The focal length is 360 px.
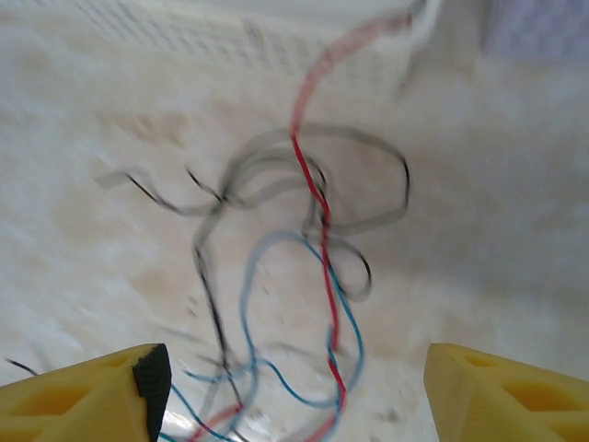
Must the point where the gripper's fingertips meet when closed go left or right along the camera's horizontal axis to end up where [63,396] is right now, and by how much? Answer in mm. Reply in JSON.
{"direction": "left", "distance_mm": 48}

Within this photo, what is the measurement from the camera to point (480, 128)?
0.24m

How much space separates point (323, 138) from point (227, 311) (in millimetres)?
134

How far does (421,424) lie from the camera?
0.21 m

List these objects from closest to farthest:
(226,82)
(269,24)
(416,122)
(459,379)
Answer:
(459,379)
(269,24)
(416,122)
(226,82)

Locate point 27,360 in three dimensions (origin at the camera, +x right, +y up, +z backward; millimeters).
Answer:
(-189, -96, -253)

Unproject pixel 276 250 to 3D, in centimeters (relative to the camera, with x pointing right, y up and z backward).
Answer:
(-1.2, -1.7, -24.1)

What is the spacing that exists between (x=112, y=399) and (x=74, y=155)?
26.5 cm

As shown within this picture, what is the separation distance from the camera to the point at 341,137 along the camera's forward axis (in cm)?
24.9

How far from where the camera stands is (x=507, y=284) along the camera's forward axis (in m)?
0.22

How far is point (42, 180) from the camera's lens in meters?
0.28

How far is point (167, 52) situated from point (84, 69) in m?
0.08

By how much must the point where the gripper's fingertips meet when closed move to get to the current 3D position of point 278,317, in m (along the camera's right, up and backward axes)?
(-0.011, -0.024, -0.140)

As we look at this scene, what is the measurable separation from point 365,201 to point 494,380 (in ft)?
0.57

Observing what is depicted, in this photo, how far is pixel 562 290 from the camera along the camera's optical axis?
0.21 m

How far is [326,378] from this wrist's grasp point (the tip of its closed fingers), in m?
0.14

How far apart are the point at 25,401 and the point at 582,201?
27.6 centimetres

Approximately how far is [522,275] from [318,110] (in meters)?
0.17

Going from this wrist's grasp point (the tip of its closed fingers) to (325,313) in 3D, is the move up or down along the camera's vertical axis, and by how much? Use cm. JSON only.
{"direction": "down", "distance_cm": 2.1}

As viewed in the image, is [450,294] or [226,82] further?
[226,82]

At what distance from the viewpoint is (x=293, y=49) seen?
204mm

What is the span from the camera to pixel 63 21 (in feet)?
1.00

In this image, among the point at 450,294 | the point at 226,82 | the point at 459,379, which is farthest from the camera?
the point at 226,82

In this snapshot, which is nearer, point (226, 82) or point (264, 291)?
point (264, 291)

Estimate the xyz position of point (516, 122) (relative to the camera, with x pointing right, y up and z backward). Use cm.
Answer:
(14.4, 6.6, -23.3)

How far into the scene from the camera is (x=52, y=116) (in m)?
0.29
